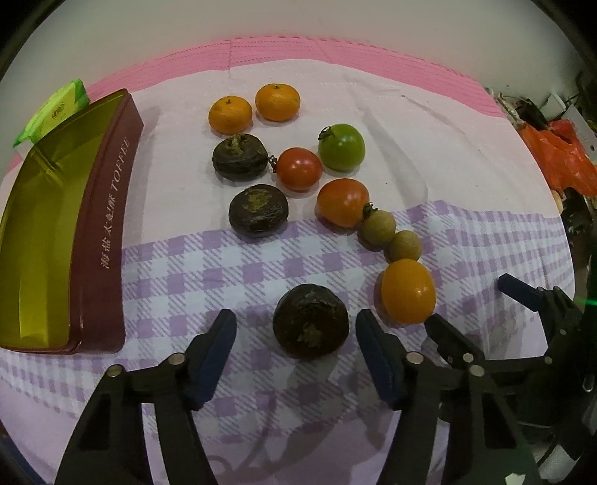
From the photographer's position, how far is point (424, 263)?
15.7 centimetres

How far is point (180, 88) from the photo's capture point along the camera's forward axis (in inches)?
7.94

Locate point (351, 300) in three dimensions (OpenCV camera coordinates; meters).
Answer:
(0.034, 0.029, 0.142)

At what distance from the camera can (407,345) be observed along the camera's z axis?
5.32 inches

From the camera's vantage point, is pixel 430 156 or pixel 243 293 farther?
pixel 430 156

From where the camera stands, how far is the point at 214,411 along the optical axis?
0.355 ft

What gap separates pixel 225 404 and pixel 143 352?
0.204 ft

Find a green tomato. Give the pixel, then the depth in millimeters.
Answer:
(341, 146), 150 millimeters

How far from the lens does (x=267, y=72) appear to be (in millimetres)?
221

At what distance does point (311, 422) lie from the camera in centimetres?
11.3

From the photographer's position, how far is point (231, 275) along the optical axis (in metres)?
0.14

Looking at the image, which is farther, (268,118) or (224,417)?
(268,118)

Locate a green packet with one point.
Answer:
[56,111]

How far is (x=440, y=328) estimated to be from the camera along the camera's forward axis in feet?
0.40

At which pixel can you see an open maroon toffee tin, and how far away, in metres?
(111, 223), 0.122 metres

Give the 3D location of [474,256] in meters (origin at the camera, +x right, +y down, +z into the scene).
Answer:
(0.160, 0.002, 0.162)

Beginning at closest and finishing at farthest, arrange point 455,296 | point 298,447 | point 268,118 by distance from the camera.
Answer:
point 298,447
point 455,296
point 268,118

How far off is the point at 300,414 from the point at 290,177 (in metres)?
0.15

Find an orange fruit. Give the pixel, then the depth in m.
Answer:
(407, 291), 0.117 m

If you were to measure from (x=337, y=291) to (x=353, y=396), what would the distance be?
0.228 ft

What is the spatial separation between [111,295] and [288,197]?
14.2 centimetres
